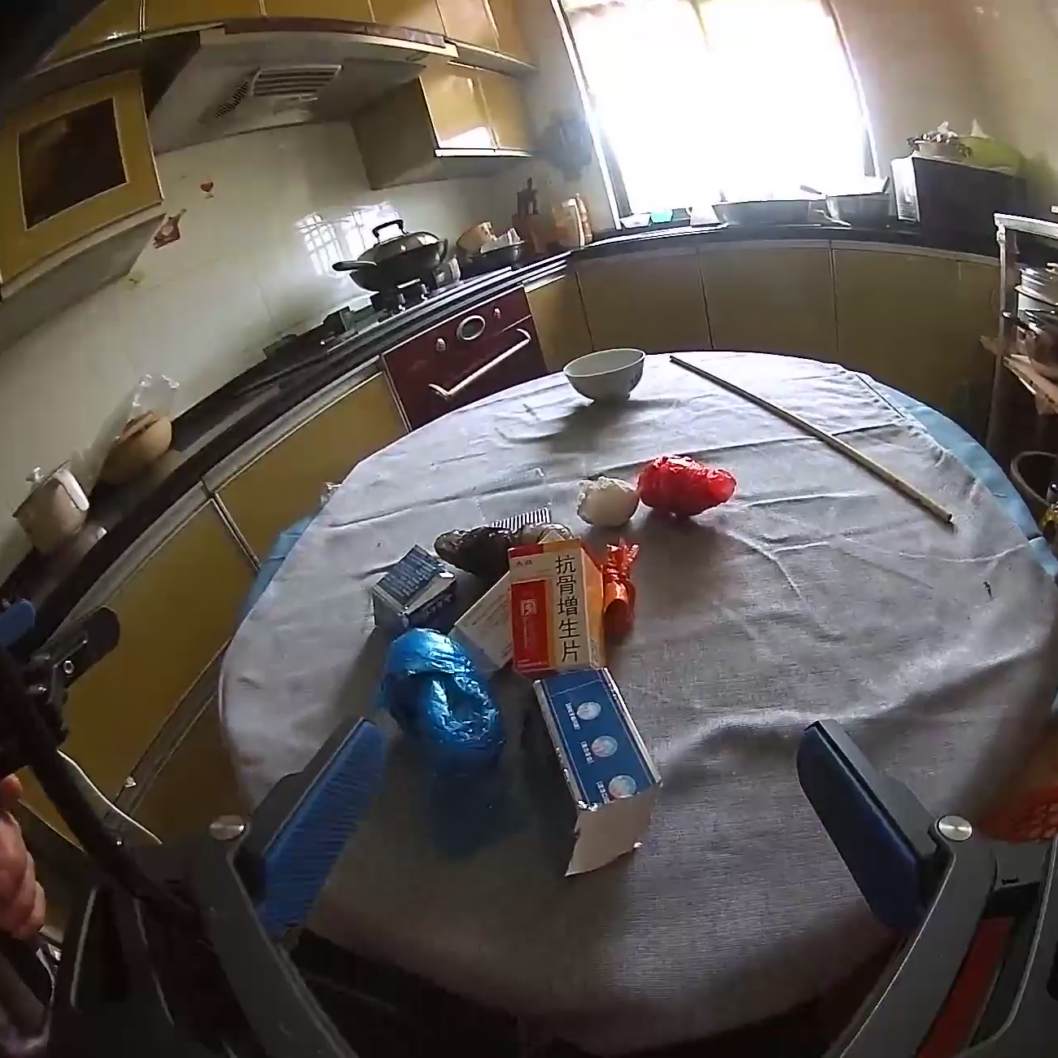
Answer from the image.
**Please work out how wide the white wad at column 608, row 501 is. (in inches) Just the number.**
2

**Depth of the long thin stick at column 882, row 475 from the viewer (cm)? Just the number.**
42

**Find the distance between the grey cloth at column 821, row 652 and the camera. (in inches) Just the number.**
12

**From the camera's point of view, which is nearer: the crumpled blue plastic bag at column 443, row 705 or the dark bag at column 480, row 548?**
crumpled blue plastic bag

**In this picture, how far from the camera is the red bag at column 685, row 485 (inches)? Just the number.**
16

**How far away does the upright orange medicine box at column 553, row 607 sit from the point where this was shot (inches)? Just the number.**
12

